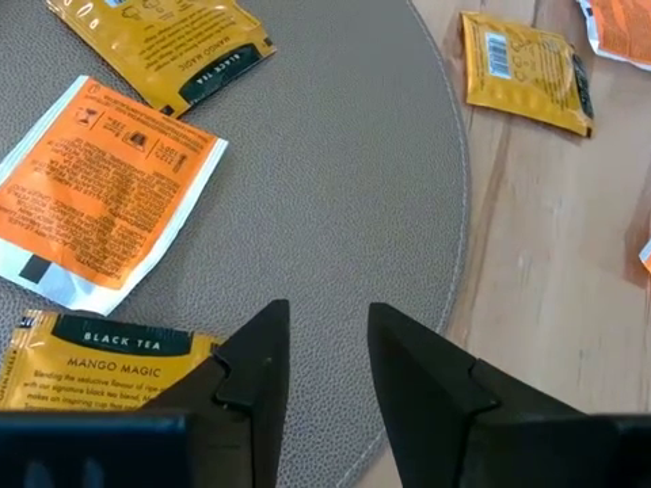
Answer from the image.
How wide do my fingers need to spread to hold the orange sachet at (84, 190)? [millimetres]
60 millimetres
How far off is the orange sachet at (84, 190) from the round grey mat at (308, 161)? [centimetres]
8.5 centimetres
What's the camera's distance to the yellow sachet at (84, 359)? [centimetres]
12.4 centimetres
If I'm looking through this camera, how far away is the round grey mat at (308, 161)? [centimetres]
18.0 centimetres
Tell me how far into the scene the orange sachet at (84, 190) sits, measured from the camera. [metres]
0.140 metres
